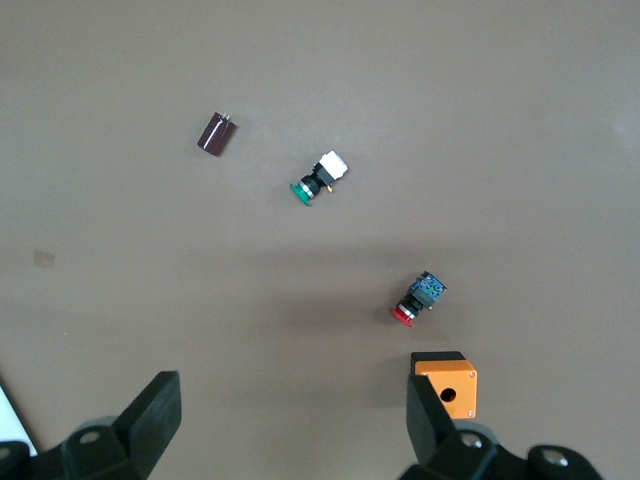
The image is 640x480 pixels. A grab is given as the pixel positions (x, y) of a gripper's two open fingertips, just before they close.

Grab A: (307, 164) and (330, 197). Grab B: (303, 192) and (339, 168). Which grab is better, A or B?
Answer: A

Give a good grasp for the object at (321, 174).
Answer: [[306, 163], [335, 196]]

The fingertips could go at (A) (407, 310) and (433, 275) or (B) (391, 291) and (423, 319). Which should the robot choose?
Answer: B

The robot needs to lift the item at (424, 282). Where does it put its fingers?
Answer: [[401, 285], [432, 308]]

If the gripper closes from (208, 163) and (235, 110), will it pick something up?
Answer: Yes

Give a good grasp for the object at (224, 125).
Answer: [[202, 125], [234, 145]]

